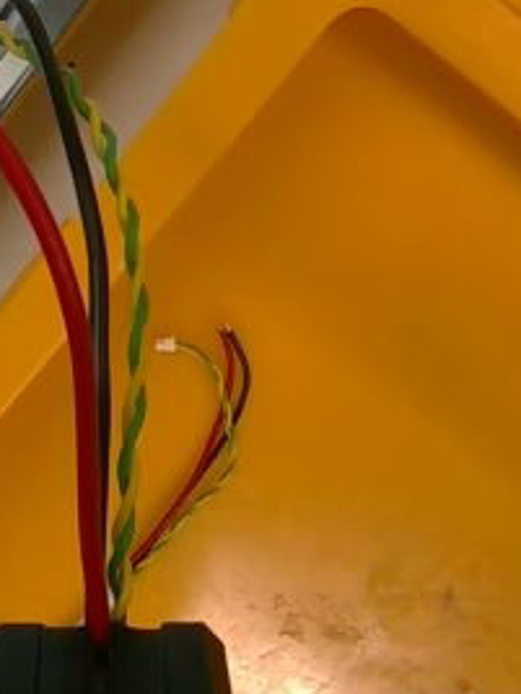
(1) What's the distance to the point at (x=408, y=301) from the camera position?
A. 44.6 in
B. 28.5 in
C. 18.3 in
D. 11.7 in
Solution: D
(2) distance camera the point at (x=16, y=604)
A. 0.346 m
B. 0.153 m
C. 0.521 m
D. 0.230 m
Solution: A
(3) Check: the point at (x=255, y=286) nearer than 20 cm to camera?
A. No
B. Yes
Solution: A
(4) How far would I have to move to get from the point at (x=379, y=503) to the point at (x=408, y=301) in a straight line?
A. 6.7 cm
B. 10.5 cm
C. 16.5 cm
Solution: A
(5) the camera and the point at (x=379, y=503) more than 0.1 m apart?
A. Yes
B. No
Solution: A
